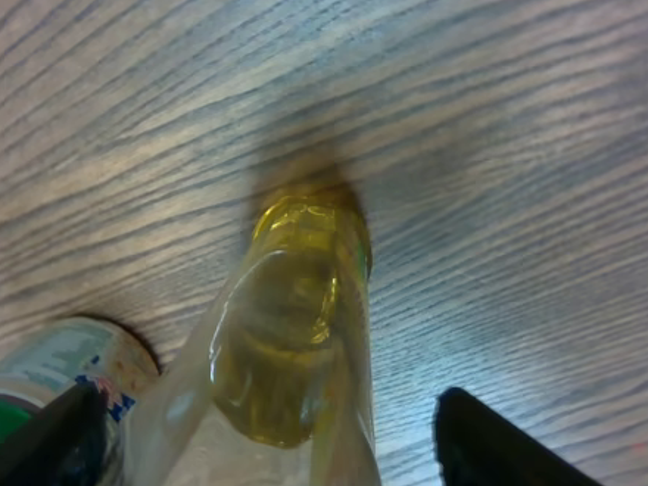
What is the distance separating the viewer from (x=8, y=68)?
0.562 feet

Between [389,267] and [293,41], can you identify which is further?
[389,267]

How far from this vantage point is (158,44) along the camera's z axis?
16.6 cm

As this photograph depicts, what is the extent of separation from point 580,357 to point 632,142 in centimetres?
8.2

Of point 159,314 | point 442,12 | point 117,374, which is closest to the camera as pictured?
point 442,12

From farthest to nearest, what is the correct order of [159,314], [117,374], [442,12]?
1. [159,314]
2. [117,374]
3. [442,12]

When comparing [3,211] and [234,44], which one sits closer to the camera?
[234,44]

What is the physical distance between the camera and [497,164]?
17.2 cm

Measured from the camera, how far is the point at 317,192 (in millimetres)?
179

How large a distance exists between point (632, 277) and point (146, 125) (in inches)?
7.36

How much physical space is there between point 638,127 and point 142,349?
20.3cm

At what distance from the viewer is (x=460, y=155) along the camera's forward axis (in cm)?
17.1

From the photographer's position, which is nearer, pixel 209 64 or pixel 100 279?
pixel 209 64

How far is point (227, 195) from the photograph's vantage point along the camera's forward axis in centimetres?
18.1

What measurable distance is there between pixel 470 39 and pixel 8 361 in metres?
0.197

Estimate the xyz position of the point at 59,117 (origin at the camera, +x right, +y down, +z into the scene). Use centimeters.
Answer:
(-10.3, -4.9, 17.6)

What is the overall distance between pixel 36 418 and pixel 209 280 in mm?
121

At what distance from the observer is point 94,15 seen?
16.4cm

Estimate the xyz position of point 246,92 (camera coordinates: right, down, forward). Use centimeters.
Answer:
(-2.8, -5.4, 16.9)

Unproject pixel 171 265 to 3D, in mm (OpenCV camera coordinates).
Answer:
(-63, 9, 192)

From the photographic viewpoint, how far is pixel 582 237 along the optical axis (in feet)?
0.584

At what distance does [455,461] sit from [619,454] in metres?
0.159

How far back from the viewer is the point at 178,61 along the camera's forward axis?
167 millimetres
